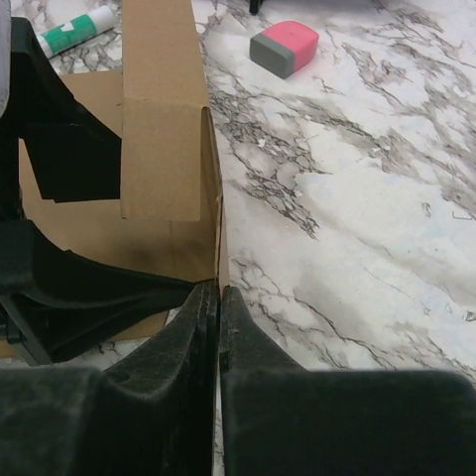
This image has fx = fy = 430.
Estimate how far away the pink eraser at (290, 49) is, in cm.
36.9
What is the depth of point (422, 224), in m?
0.287
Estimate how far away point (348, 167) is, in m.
0.315
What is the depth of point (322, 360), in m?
0.237
